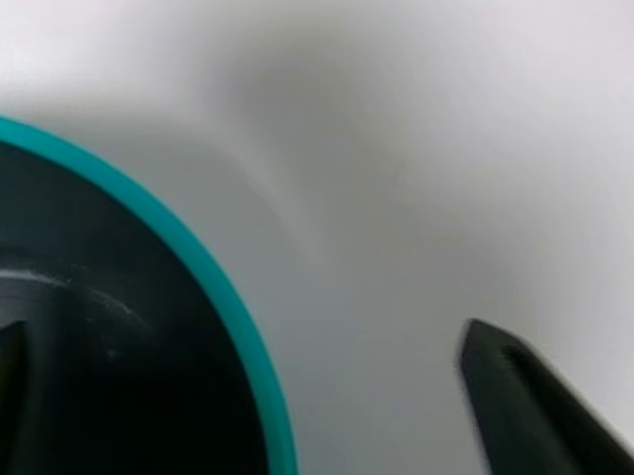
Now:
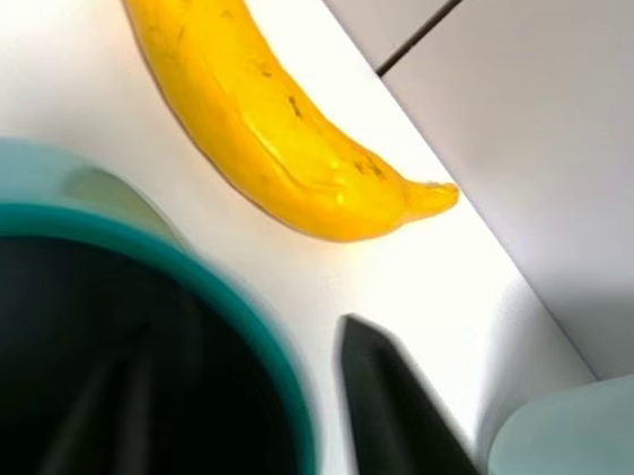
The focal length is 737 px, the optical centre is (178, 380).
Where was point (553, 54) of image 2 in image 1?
out of view
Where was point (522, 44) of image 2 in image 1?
out of view
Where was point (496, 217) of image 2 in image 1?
out of view
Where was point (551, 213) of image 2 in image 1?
out of view
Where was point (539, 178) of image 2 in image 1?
out of view
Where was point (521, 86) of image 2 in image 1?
out of view
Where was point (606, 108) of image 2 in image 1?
out of view
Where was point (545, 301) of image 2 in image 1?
out of view
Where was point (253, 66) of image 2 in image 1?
out of view
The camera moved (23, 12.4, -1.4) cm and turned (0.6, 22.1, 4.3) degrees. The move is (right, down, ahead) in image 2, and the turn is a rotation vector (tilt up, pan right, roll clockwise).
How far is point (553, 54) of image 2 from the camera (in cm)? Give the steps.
Match in image 1: out of view, so can't triangulate
Estimated depth ≈ 25.5 cm
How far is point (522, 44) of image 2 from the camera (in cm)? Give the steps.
Match in image 1: out of view, so can't triangulate
Estimated depth ≈ 26.1 cm
